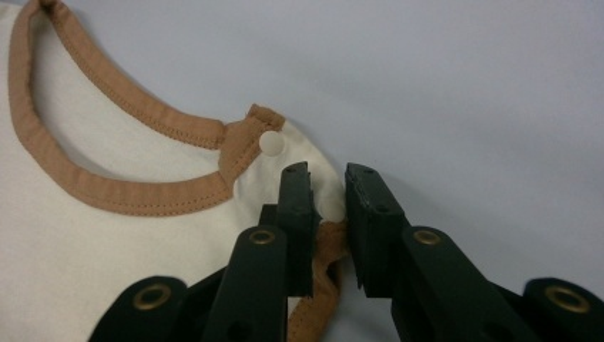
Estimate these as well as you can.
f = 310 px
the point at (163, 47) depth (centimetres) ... 13.5
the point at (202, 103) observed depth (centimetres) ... 12.6
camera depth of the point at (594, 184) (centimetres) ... 11.0
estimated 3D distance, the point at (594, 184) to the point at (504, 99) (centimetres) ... 4.3
